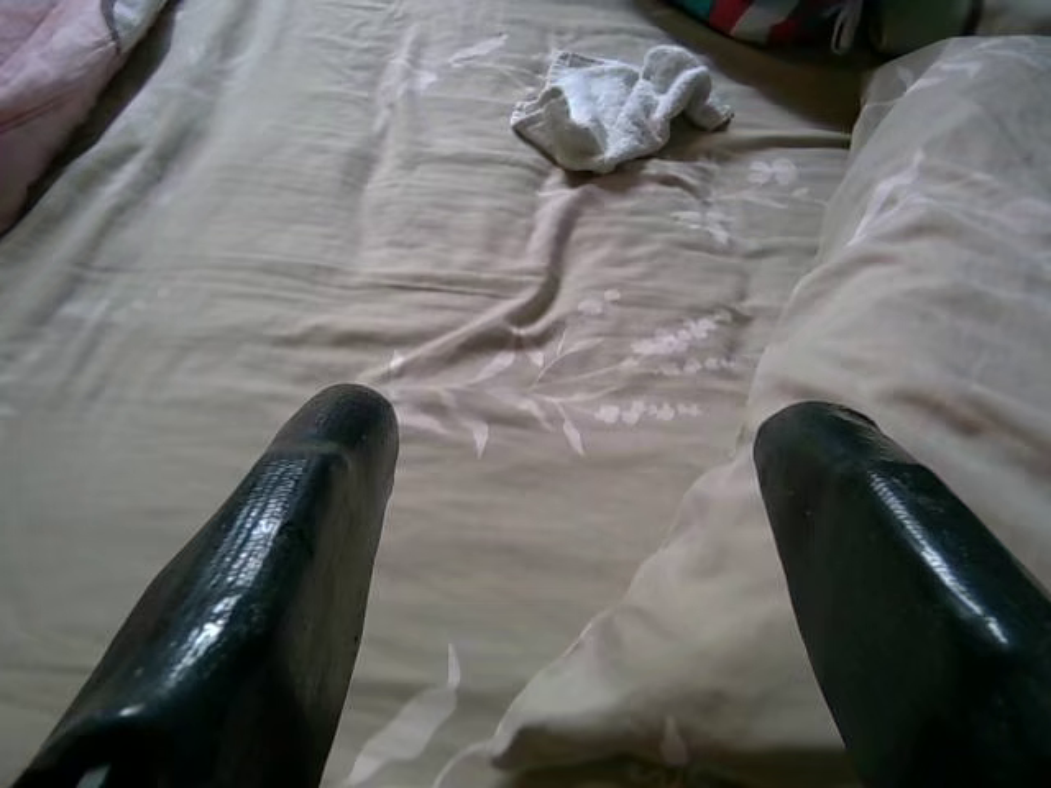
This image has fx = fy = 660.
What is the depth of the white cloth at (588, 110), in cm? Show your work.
Real size ≈ 17.3 cm
Edges: (520, 137), (704, 66)
Size in pixels = √((704 - 520)² + (137 - 66)²) = 197 px
Depth = focal length · real size / size in pixels = 660 · 17.3 / 197 = 58.0 cm
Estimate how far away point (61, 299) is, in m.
0.426
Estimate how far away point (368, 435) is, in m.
0.091
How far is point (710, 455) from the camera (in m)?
0.392
